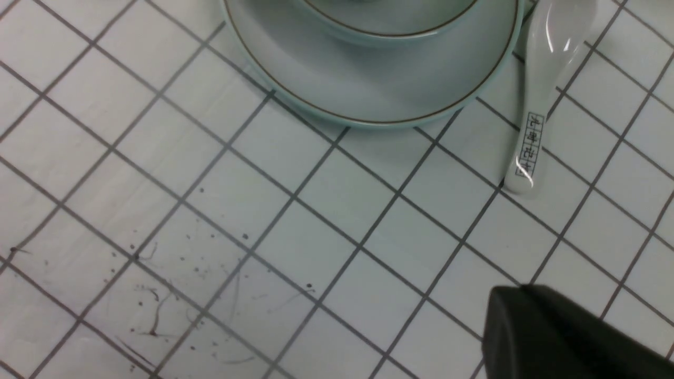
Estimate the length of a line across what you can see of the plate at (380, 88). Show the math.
True size ≈ 14.4 cm
Opposite edges: (252, 64), (502, 64)
Size in pixels = 502 − 252 = 250 px
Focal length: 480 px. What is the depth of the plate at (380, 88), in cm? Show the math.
Depth = focal length × true size ÷ size in pixels = 480 × 14.4 ÷ 250 = 27.6 cm
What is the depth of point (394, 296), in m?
0.274
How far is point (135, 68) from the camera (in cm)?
27.3
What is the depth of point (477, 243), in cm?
28.5
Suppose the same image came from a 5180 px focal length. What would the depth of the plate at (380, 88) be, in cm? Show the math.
Depth = focal length × true size ÷ size in pixels = 5180 × 14.4 ÷ 250 = 298.4 cm
